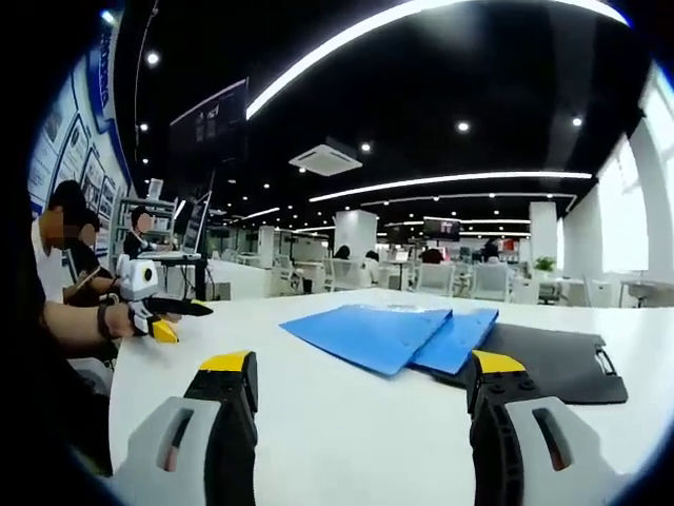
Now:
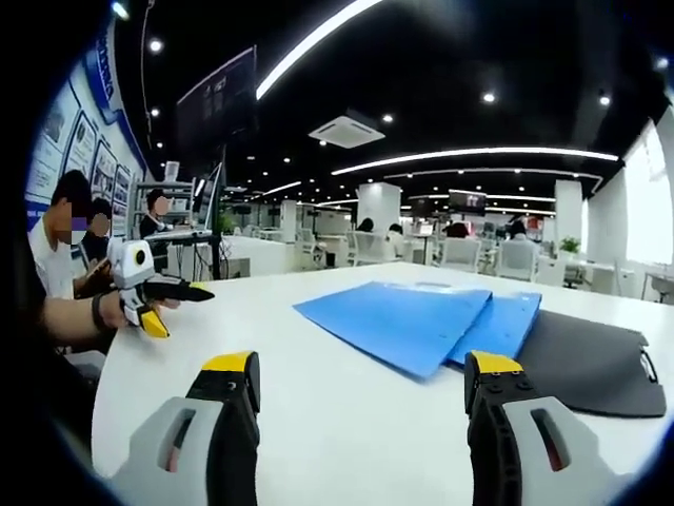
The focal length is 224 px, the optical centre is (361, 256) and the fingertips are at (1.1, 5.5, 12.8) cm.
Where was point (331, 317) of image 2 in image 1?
[315, 334]
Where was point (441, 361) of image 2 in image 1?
[405, 364]
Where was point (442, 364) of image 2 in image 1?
[407, 367]
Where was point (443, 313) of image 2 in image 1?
[408, 328]
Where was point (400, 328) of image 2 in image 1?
[372, 340]
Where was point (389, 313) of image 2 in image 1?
[364, 329]
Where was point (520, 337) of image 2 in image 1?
[473, 345]
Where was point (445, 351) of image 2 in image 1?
[408, 356]
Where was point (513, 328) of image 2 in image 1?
[468, 338]
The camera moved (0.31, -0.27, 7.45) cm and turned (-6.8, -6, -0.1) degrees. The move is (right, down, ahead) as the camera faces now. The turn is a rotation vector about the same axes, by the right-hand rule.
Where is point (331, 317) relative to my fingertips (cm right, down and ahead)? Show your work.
Same point in image 1: (315, 334)
Lens distortion: too large to triangulate
Estimated depth ≈ 38.2 cm
Right of the camera ≈ -5.3 cm
Down from the camera ≈ 10.8 cm
Offset = (right, down, depth) - fingertips = (-5.3, 10.8, 38.2) - (1.1, 5.5, 12.8) = (-6.4, 5.3, 25.4) cm
Between the fingers? no
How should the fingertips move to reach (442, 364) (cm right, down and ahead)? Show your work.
Same point in image 1: (407, 367)
Lens distortion: significant, but it mostly cancels in the depth
Without the rotation = (407, 367) rotated by (6.8, 6, 0.1) degrees = (429, 338)
Parallax in y = 338 - 364 = -26 px
Pixels from centre = 338 - 256 = 82 px
Depth = (focal length · move down - pixels from centre · move ahead) / parallax = (224 · (-0.27) - 82 · 7.45) / (-26) = (-60.48 - 610.9) / (-26) = -671.38 / (-26) = 25.8 cm
Right of the camera ≈ 10.8 cm
Down from the camera ≈ 14.3 cm
Offset = (right, down, depth) - fingertips = (10.8, 14.3, 25.8) - (1.1, 5.5, 12.8) = (9.7, 8.8, 13.0) cm
Between the fingers? no
